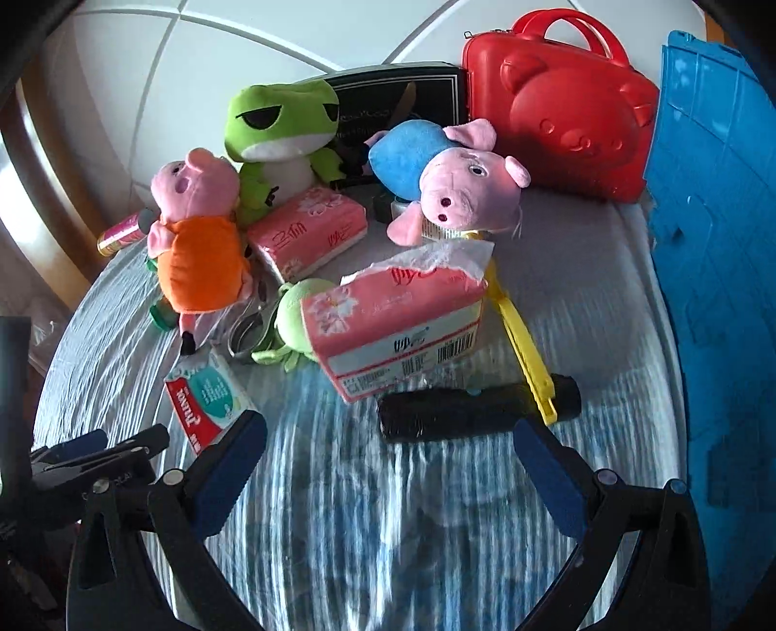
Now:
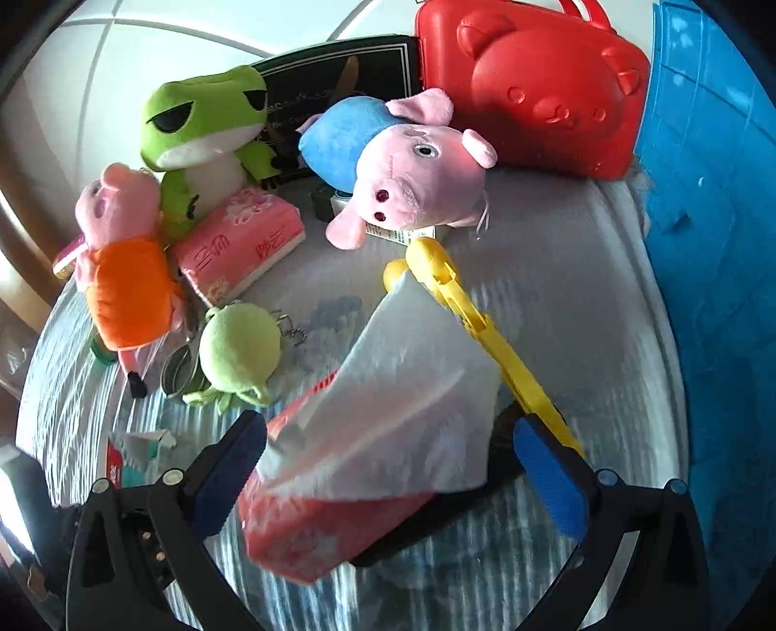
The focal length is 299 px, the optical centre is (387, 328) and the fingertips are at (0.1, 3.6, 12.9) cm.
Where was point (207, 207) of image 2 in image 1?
[281, 198]
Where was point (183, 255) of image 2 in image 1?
[259, 236]
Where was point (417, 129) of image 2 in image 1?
[470, 152]
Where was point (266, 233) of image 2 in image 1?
[337, 225]
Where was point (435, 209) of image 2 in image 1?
[483, 216]
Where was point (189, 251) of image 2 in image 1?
[267, 233]
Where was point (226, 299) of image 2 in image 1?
[297, 278]
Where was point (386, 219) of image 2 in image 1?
[447, 220]
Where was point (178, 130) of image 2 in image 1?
[266, 128]
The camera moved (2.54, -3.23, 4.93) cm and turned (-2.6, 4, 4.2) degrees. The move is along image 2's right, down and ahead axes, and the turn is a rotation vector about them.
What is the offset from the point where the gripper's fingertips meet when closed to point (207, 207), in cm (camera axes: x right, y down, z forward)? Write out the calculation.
Same point in image 1: (281, 198)
Lens distortion: too large to triangulate
Estimated depth ≈ 23.8 cm
Right of the camera ≈ -17.8 cm
Down from the camera ≈ -12.0 cm
Offset = (right, down, depth) - fingertips = (-17.8, -12.0, 23.8) - (0.1, 3.6, 12.9) = (-17.9, -15.6, 10.9) cm
Between the fingers? no
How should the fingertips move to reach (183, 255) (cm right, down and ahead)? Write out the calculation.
Same point in image 1: (259, 236)
Lens distortion: too large to triangulate
Estimated depth ≈ 22.1 cm
Right of the camera ≈ -18.8 cm
Down from the camera ≈ -6.7 cm
Offset = (right, down, depth) - fingertips = (-18.8, -6.7, 22.1) - (0.1, 3.6, 12.9) = (-18.9, -10.3, 9.2) cm
Between the fingers? no
